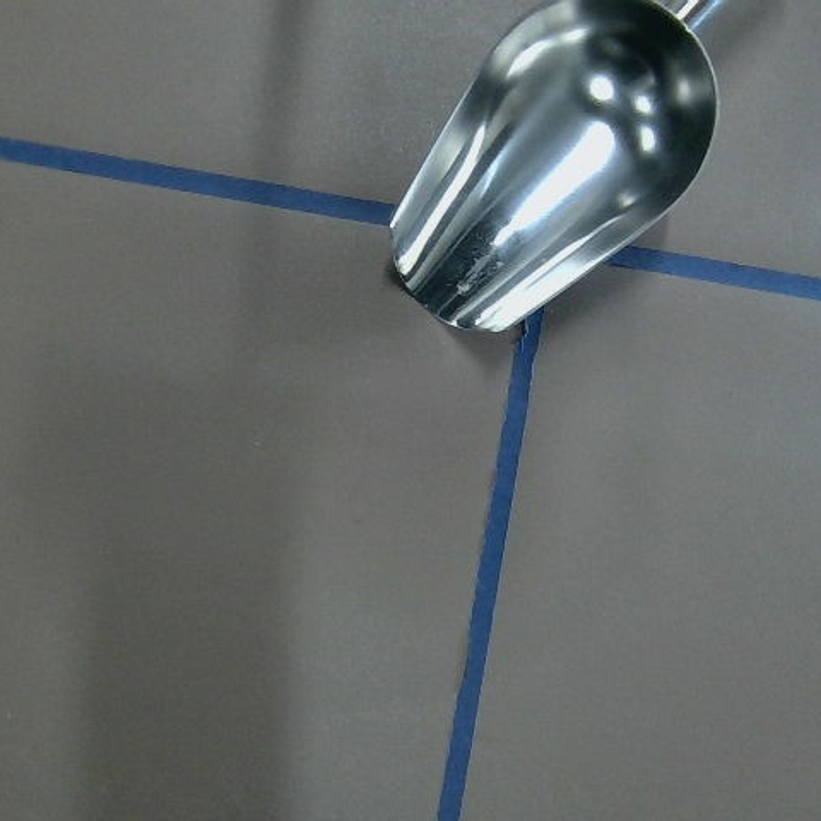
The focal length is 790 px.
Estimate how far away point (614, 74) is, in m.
0.330
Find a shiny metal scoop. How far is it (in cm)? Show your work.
Pixel: (577, 137)
Endpoints: (467, 93), (660, 214)
Apparent span = sqrt((660 - 467)^2 + (214 - 93)^2) = 228 px
True span ≈ 9.5 cm
Depth = focal length * true span / apparent span = 790 * 9.5 / 228 = 32.9 cm
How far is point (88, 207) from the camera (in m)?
0.356
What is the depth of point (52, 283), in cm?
35.6
